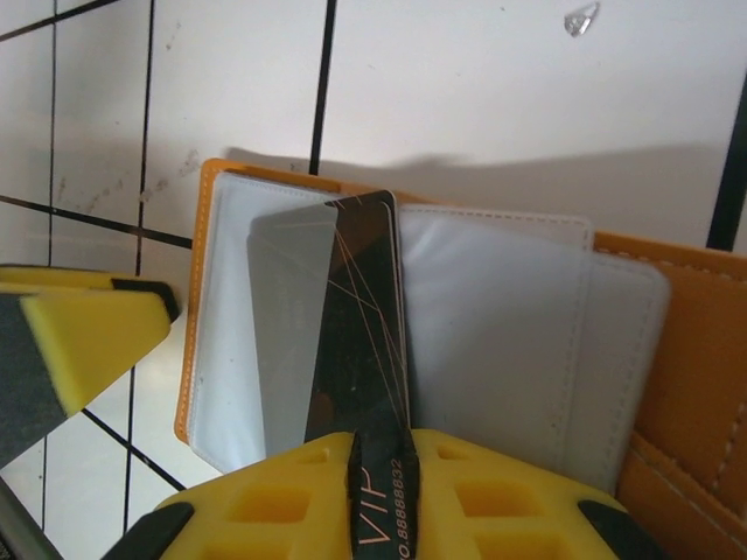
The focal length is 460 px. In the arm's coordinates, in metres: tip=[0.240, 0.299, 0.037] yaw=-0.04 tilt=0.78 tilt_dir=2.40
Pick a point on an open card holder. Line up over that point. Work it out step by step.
Open card holder: pixel (689, 350)
Going straight down, the gripper lands at: (383, 455)
Error right in the image: about 0.051 m
Error up in the image: about 0.023 m
Image right, in the arm's axes = (cos(yaw), sin(yaw)) = (cos(-0.04), sin(-0.04)) = (0.999, -0.040)
Image up, in the arm's axes = (-sin(yaw), cos(yaw)) = (0.040, 0.999)
Move = error right * image right + error up * image up = 0.051 * (0.999, -0.040) + 0.023 * (0.040, 0.999) = (0.052, 0.021) m
New position = tip + move = (0.240, 0.299) + (0.052, 0.021) = (0.292, 0.320) m
Length of the move = sqrt(0.052^2 + 0.021^2) = 0.056 m
Lined up already (within 0.02 m)? 0.056 >= 0.02, so no
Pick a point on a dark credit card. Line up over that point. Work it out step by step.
Dark credit card: pixel (361, 303)
Going straight down, the gripper lands at: (383, 455)
Error right in the image: about -0.007 m
Error up in the image: about 0.030 m
Image right, in the arm's axes = (cos(yaw), sin(yaw)) = (cos(-0.04), sin(-0.04)) = (0.999, -0.040)
Image up, in the arm's axes = (-sin(yaw), cos(yaw)) = (0.040, 0.999)
Move = error right * image right + error up * image up = -0.007 * (0.999, -0.040) + 0.030 * (0.040, 0.999) = (-0.006, 0.030) m
New position = tip + move = (0.240, 0.299) + (-0.006, 0.030) = (0.234, 0.329) m
Length of the move = sqrt((-0.006)^2 + 0.030^2) = 0.031 m
Lined up already (within 0.02 m)? 0.031 >= 0.02, so no
